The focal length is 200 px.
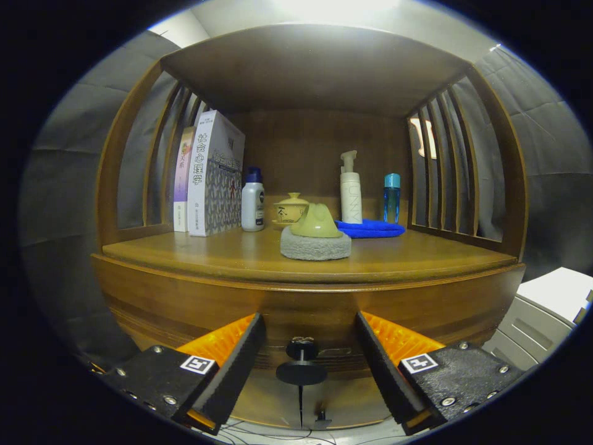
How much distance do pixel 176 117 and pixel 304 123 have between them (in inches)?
12.76

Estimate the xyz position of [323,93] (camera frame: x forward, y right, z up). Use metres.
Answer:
(0.382, 0.057, 0.354)

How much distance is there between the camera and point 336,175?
1.604ft

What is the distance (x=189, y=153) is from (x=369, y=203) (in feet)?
1.418

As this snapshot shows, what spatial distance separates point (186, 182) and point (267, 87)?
29.8 cm

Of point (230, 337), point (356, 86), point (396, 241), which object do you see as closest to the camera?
point (230, 337)

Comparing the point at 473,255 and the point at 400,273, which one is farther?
the point at 473,255

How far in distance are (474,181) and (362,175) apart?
29.1 cm

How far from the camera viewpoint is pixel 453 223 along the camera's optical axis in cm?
29.3

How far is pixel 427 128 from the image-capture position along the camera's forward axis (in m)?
0.352

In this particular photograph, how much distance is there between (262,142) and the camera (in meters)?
0.491

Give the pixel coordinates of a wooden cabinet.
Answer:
(309,297)

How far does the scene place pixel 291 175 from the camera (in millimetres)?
494

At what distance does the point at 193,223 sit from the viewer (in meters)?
0.302

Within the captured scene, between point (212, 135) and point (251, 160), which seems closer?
point (212, 135)

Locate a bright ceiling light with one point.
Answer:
(335, 7)

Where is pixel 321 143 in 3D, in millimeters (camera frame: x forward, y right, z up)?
(485, 62, 234)

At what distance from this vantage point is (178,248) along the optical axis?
0.212 meters

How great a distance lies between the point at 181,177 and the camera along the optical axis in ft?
1.103
